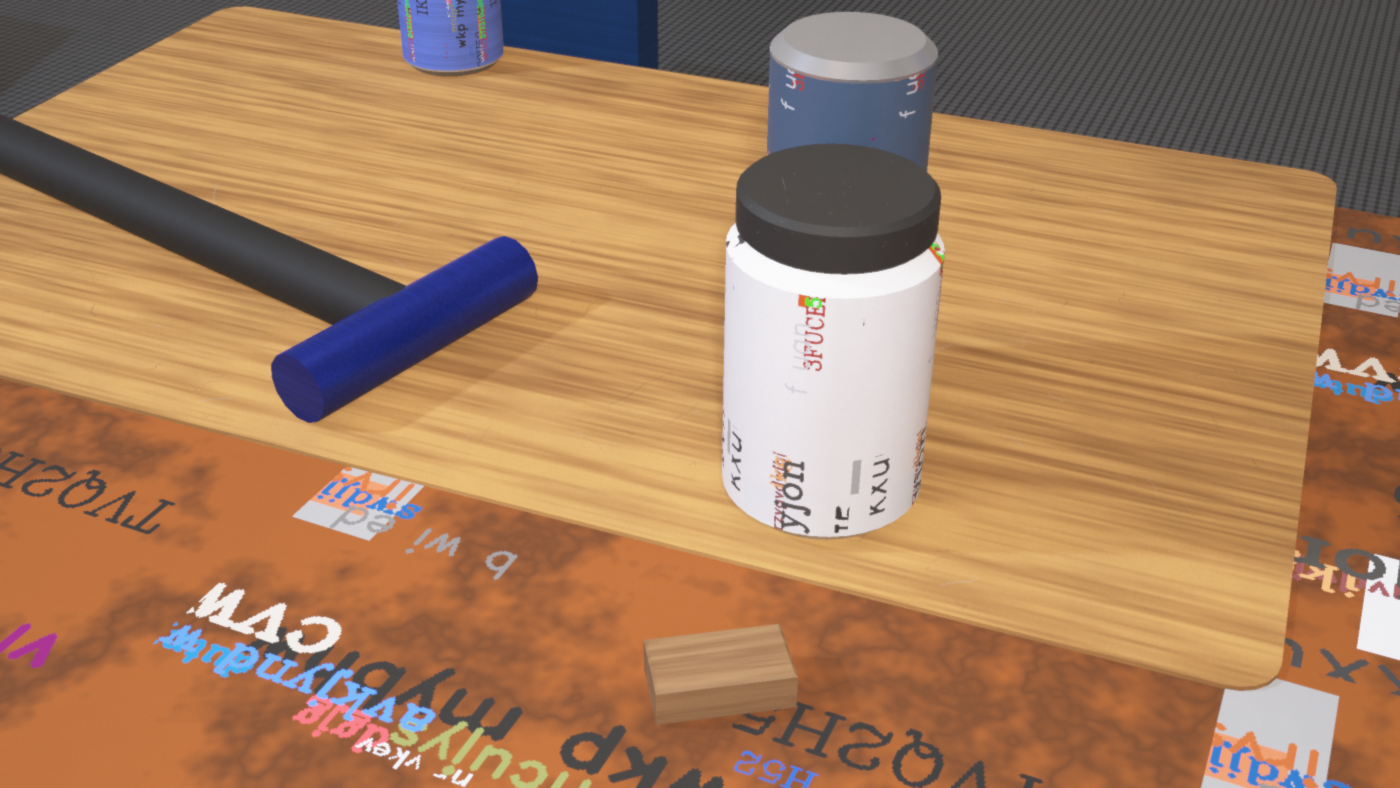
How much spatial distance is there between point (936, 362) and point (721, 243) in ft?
0.403

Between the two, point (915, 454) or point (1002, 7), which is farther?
point (1002, 7)

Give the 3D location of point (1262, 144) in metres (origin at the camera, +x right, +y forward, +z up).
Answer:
(0.846, 2.354, 0.375)

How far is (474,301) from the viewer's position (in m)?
0.585

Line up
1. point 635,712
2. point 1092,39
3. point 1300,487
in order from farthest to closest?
1. point 1092,39
2. point 1300,487
3. point 635,712

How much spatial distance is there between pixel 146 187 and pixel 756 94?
1.007 ft

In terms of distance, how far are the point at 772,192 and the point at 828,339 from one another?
4.5cm

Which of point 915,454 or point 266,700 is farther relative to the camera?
point 915,454

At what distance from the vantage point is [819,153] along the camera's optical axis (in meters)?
0.474

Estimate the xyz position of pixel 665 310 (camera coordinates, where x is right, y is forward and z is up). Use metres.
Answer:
(-0.014, 0.615, 0.033)

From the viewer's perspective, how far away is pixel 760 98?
0.795 meters

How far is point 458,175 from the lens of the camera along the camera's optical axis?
717 mm

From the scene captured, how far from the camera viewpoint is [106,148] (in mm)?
739

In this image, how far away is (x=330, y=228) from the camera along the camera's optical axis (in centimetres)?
67.2

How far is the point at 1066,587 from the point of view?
18.78 inches

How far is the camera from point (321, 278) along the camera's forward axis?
58.8 cm

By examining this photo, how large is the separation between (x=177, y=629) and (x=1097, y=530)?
0.935 feet
